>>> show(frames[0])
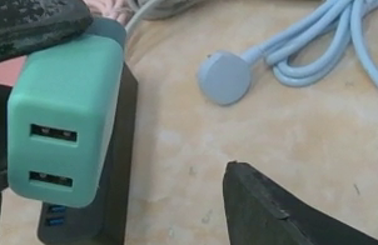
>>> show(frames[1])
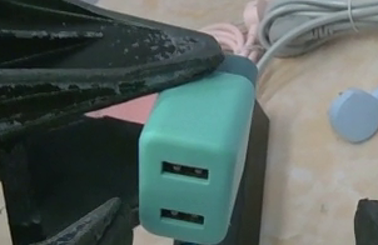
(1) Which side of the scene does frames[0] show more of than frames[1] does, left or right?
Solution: right
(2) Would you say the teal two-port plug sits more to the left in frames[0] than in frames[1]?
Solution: yes
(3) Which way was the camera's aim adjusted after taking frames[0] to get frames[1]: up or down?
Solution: up
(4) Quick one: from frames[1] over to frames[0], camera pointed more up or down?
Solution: down
